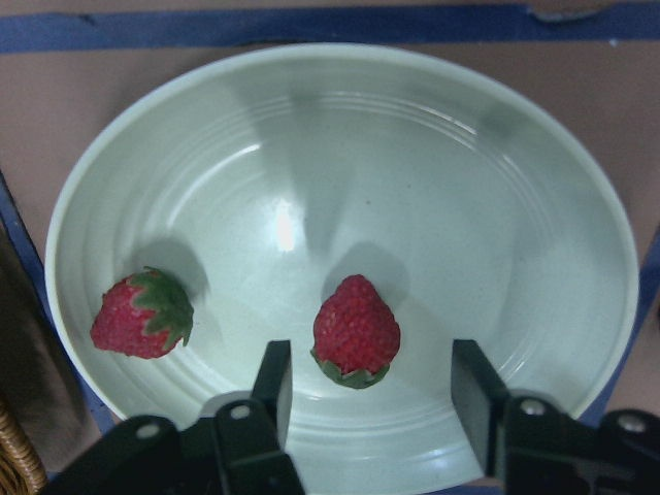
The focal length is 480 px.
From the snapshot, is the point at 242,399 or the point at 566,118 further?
the point at 566,118

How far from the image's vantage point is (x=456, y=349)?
0.474ft

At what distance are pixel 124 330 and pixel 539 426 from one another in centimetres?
13.0

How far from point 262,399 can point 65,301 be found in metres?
0.094

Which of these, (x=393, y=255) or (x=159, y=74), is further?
(x=393, y=255)

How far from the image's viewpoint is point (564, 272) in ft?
0.532

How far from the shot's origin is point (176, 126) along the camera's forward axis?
13.4 centimetres

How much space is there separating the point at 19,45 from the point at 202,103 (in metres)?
0.063

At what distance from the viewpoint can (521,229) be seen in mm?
158

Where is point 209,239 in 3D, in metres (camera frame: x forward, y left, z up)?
(0.169, 0.045, 0.002)

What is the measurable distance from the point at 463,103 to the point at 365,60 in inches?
1.17

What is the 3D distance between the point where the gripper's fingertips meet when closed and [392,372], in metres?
0.047

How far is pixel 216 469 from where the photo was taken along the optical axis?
84mm

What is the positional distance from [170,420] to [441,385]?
12.7 centimetres

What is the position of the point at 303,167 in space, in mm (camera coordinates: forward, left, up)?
(152, 11, 25)

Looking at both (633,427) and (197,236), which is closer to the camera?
(633,427)

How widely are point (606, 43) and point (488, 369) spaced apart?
9.6 centimetres

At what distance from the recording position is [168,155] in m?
0.143

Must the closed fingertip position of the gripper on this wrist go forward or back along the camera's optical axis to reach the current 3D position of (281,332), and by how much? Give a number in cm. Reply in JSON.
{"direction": "forward", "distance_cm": 3.4}

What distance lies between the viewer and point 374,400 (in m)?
0.212

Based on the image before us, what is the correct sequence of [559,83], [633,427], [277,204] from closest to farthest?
1. [633,427]
2. [559,83]
3. [277,204]

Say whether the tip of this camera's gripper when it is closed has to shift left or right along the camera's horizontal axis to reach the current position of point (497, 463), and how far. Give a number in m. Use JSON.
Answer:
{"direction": "right", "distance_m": 0.025}

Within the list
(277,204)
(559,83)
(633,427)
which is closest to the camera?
(633,427)

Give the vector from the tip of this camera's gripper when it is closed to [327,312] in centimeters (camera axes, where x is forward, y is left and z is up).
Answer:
(1.8, 1.5, 1.4)

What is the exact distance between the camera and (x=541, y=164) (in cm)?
13.7

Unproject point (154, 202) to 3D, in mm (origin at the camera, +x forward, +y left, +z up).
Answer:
(156, 60, 14)

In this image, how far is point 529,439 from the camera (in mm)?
98
